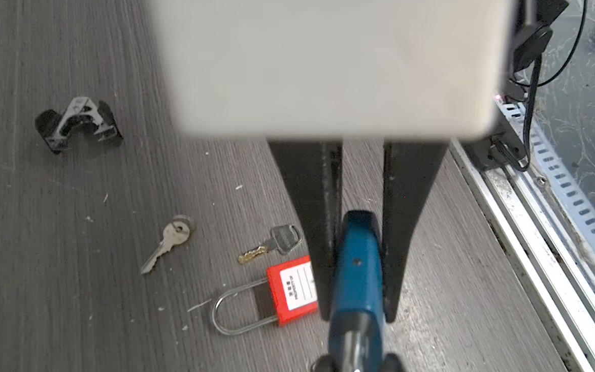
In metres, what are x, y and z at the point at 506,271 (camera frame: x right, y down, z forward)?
(0.198, 0.076, 0.292)

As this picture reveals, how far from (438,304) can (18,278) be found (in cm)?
30.6

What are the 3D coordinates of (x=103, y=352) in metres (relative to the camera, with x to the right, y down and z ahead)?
(-0.121, 0.100, 0.247)

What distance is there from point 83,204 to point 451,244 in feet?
1.011

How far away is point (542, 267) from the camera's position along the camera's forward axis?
0.973 feet

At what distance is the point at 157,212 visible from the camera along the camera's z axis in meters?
0.294

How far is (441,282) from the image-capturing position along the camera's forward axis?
28.4 centimetres

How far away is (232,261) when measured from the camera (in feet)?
0.916

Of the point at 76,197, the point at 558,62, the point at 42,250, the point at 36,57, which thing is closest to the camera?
the point at 42,250

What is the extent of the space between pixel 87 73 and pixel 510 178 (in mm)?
436

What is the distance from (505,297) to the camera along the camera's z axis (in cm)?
28.1

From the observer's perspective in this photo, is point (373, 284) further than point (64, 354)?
No

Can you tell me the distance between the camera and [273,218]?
0.979 ft

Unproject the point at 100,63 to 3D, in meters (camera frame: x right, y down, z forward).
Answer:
(-0.182, -0.110, 0.360)

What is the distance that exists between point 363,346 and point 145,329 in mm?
213

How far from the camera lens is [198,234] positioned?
0.944 ft

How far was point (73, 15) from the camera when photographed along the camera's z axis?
0.385 meters

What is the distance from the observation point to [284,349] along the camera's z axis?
25.1 cm

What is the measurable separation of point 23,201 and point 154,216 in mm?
89

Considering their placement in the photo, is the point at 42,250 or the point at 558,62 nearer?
the point at 42,250

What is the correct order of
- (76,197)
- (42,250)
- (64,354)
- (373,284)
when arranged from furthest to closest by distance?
(76,197)
(42,250)
(64,354)
(373,284)

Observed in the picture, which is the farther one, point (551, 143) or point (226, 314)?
point (551, 143)

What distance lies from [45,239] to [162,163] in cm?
9.1
